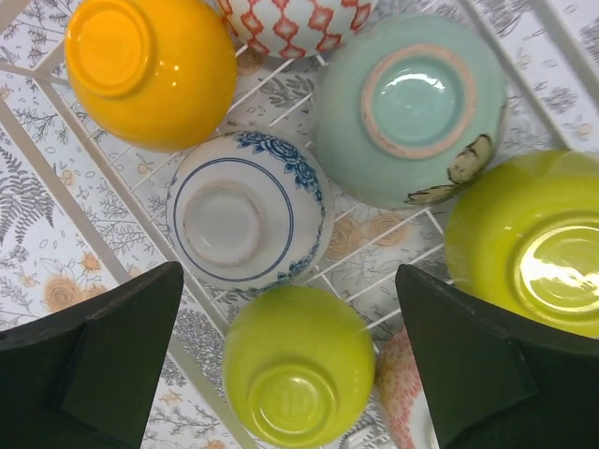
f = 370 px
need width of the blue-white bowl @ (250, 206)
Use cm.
About 10.6 cm.
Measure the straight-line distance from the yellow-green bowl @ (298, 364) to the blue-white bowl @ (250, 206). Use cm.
About 9.5 cm.
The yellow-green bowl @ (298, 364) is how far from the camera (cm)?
About 21.2 cm.
